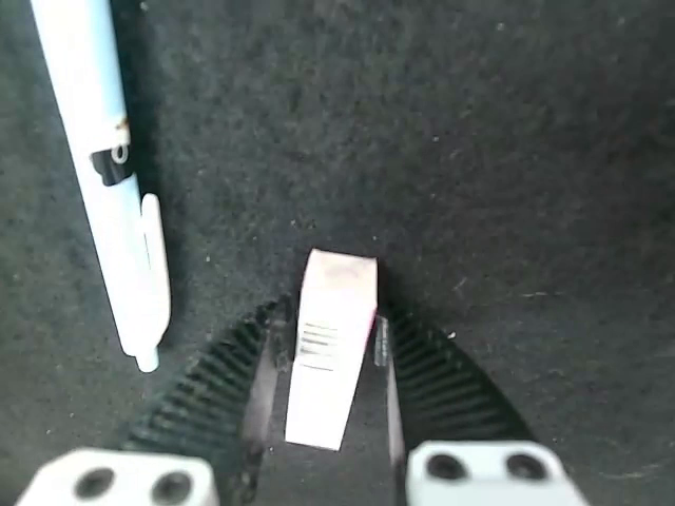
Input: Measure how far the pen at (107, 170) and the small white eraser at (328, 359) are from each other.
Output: roughly 6.7 cm
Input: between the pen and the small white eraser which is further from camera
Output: the small white eraser
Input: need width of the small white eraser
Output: roughly 1.7 cm
